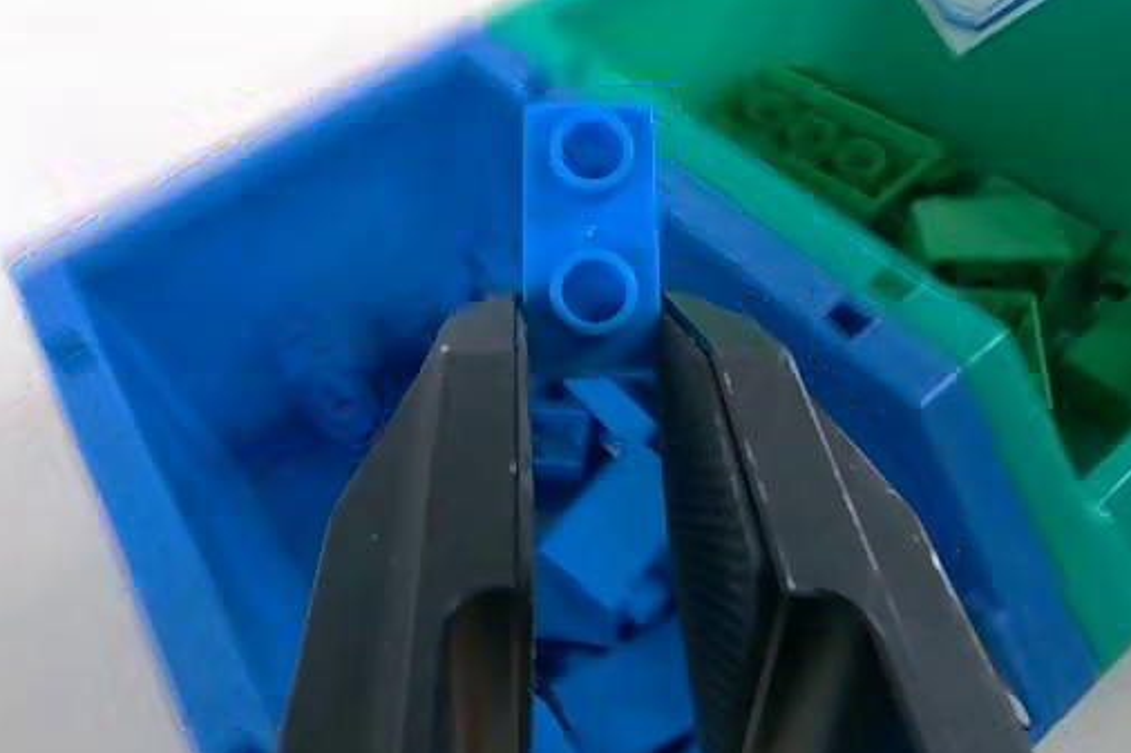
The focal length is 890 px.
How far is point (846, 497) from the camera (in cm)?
6.4
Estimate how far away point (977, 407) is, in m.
0.13
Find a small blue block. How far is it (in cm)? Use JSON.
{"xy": [588, 155], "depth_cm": 10.2}
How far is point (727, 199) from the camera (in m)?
0.17
